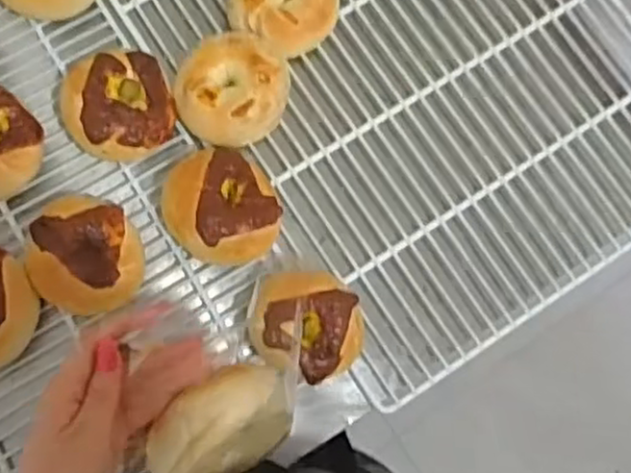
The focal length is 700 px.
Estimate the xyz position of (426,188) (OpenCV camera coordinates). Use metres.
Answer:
(0.109, -0.048, 0.732)

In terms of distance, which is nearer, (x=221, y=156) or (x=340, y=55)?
(x=221, y=156)

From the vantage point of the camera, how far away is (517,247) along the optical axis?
2.409ft

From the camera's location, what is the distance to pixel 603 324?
151.4cm

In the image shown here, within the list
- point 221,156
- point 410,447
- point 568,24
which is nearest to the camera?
point 221,156

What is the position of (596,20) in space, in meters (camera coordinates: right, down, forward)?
(0.297, -0.232, 0.798)

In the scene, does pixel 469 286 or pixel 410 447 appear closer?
pixel 469 286

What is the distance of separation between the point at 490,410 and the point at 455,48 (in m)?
0.90

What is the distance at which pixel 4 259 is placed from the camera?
590mm

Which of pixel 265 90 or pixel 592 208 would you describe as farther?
pixel 592 208

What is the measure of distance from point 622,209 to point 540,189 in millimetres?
83

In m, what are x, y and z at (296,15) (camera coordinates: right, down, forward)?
(-0.020, -0.216, 0.691)

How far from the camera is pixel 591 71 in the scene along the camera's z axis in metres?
0.79

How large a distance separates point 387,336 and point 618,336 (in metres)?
0.99

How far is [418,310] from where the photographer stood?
0.71 meters

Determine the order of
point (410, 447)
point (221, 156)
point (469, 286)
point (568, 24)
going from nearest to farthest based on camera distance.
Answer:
point (221, 156)
point (469, 286)
point (568, 24)
point (410, 447)

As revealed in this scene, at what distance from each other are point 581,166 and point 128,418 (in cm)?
54.6

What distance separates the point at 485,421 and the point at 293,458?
2.891 ft

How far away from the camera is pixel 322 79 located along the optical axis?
734 mm

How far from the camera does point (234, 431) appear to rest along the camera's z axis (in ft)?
1.42

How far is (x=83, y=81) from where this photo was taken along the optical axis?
2.056ft

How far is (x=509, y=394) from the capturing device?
4.815 feet

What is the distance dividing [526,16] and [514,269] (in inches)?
10.85
